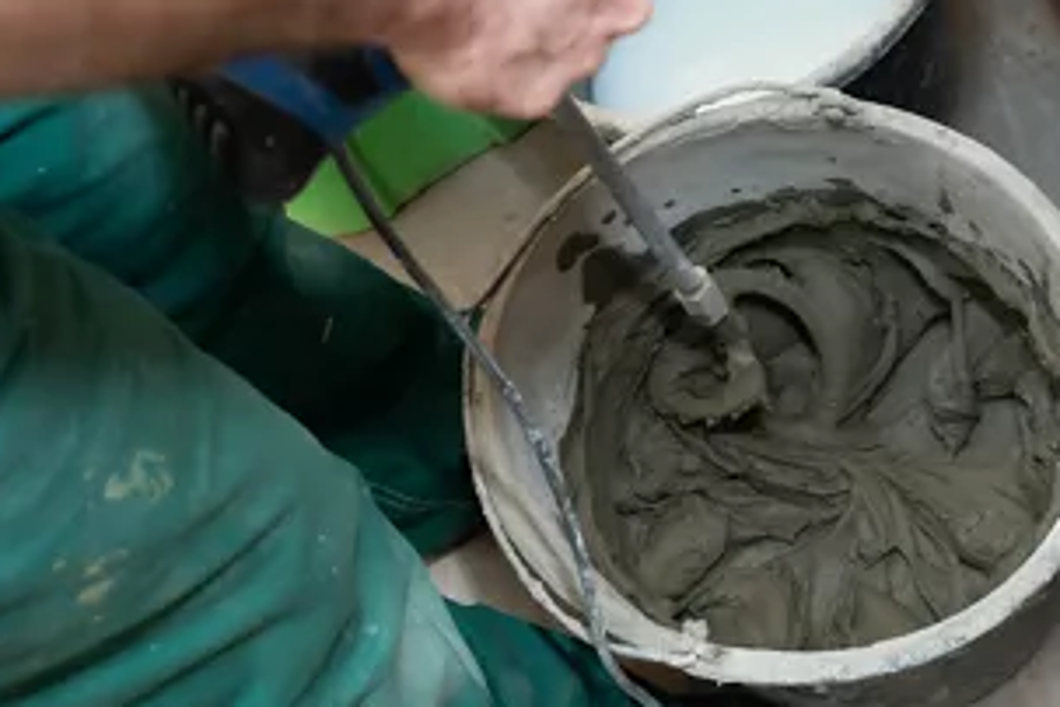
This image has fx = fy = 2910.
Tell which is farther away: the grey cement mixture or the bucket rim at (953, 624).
The grey cement mixture is more distant.
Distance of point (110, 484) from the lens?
1.15 metres or so.
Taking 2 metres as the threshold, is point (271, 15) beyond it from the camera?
Nope
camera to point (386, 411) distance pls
1.53 metres, roughly.
